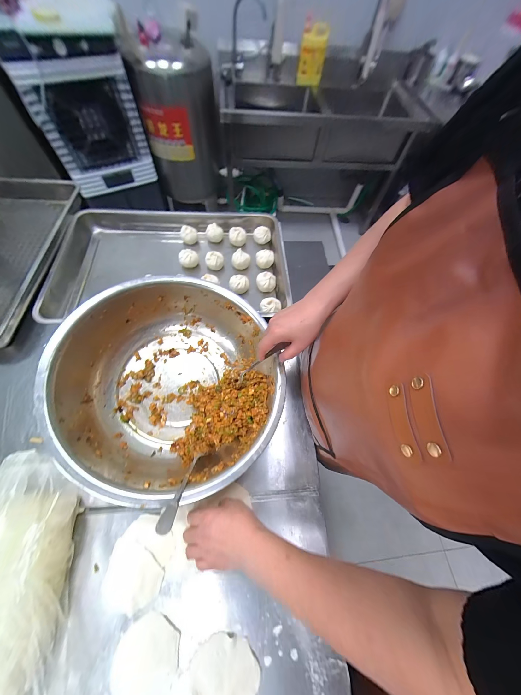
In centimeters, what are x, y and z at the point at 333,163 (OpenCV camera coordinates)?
(54.8, -137.4, 170.2)

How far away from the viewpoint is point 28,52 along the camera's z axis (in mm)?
871

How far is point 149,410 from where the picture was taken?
0.444 meters

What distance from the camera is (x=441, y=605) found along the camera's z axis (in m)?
0.212

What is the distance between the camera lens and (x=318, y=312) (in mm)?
356

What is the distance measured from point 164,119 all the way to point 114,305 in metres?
1.387

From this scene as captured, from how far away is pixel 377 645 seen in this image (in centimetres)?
19.9

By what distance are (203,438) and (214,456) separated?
3.9 centimetres

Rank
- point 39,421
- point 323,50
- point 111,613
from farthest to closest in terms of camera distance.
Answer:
point 323,50, point 111,613, point 39,421

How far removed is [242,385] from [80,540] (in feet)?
1.223

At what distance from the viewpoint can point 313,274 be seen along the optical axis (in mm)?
1973

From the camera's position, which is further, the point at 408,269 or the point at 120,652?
the point at 120,652

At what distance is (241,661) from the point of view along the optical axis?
1.088ft

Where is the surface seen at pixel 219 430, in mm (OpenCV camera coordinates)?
(-77, 155, 423)

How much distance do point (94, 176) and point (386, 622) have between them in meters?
1.962

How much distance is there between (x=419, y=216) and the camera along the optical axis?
0.204 m

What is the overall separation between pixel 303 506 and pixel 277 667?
0.662 feet

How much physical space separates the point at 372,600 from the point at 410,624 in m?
0.032

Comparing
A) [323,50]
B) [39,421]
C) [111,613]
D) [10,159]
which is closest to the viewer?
[39,421]

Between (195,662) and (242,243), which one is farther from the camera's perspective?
(242,243)

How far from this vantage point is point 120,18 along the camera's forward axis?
2.988ft

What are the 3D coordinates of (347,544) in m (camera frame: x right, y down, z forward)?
(0.413, 0.934, 1.079)

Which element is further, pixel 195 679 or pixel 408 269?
pixel 195 679
